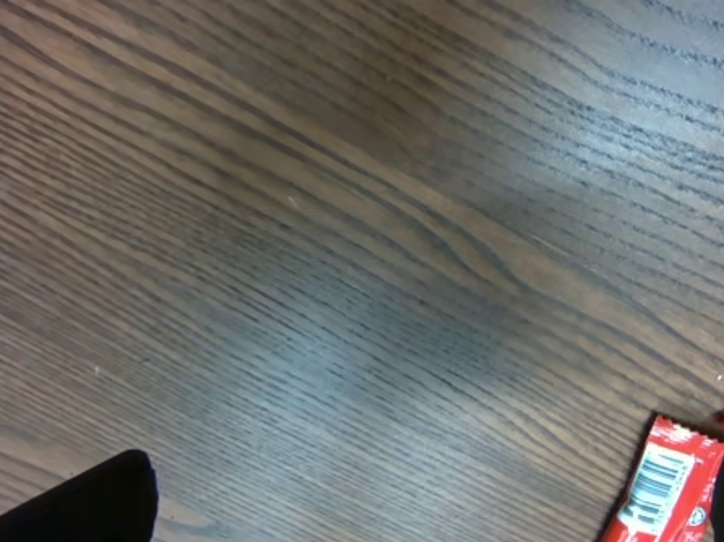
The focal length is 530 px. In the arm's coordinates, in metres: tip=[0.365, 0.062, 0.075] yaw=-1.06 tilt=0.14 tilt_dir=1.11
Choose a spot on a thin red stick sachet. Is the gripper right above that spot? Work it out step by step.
Thin red stick sachet: pixel (659, 521)
Where the gripper would land: (443, 313)
Gap right in the picture ≈ 0.080 m
Gap up in the picture ≈ -0.078 m
Picture right, in the arm's axes = (cos(yaw), sin(yaw)) = (cos(-1.06), sin(-1.06)) = (0.489, -0.872)
Picture up, in the arm's axes = (-sin(yaw), cos(yaw)) = (0.872, 0.489)
Move = gap right × picture right + gap up × picture up = 0.080 × (0.489, -0.872) + (-0.078) × (0.872, 0.489) = (-0.029, -0.108) m
New position = tip + move = (0.365, 0.062) + (-0.029, -0.108) = (0.336, -0.046) m
Distance to move = √((-0.029)² + (-0.108)²) = 0.112 m
Lined up (within 0.02 m)? 0.112 ≥ 0.02, so no
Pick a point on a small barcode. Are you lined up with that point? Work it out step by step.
Small barcode: pixel (663, 471)
Where the gripper would land: (443, 313)
Gap right in the picture ≈ 0.079 m
Gap up in the picture ≈ -0.058 m
Picture right, in the arm's axes = (cos(yaw), sin(yaw)) = (cos(-1.06), sin(-1.06)) = (0.489, -0.872)
Picture up, in the arm's axes = (-sin(yaw), cos(yaw)) = (0.872, 0.489)
Move = gap right × picture right + gap up × picture up = 0.079 × (0.489, -0.872) + (-0.058) × (0.872, 0.489) = (-0.012, -0.097) m
New position = tip + move = (0.365, 0.062) + (-0.012, -0.097) = (0.353, -0.035) m
Distance to move = √((-0.012)² + (-0.097)²) = 0.098 m
Lined up (within 0.02 m)? 0.098 ≥ 0.02, so no
